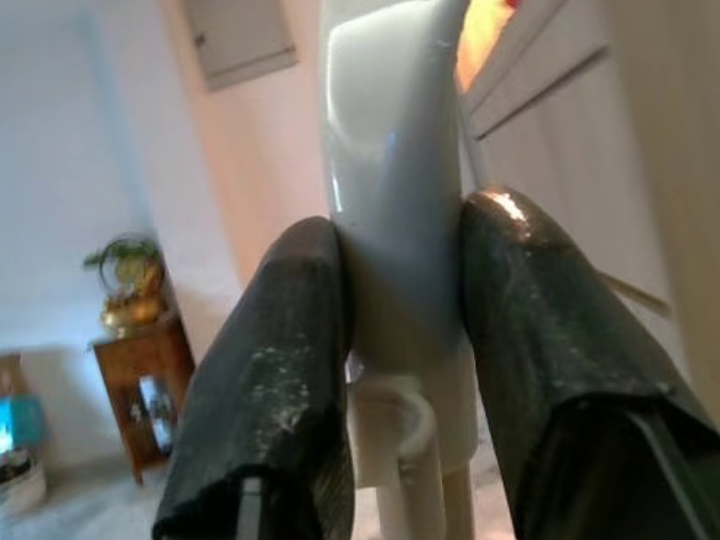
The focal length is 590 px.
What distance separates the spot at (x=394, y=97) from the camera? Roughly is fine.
About 8 centimeters

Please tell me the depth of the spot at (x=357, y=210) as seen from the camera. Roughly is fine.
About 9 centimeters

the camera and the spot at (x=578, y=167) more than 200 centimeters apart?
No

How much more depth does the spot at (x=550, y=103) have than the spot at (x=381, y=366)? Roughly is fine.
About 92 centimeters

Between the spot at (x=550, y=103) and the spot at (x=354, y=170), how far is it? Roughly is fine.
About 101 centimeters

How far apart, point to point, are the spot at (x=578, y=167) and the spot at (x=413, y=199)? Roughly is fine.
About 94 centimeters

